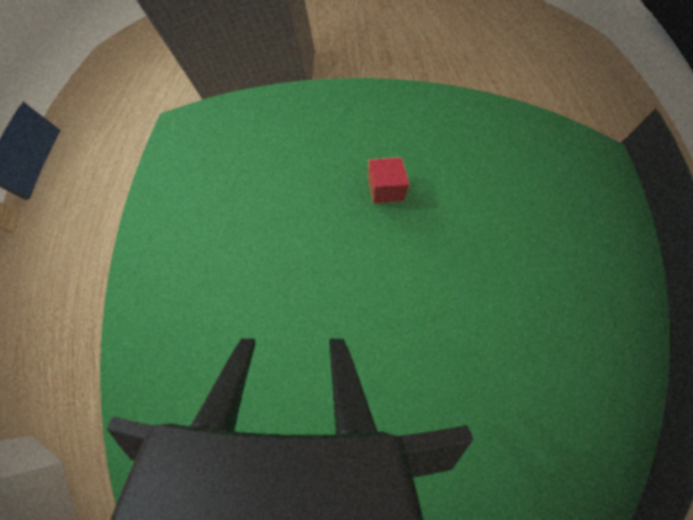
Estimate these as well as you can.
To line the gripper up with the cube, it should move 8 centimetres to the right and 6 centimetres up.
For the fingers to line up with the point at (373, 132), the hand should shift 9 centimetres to the right.
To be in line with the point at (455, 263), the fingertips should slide 16 centimetres to the right.
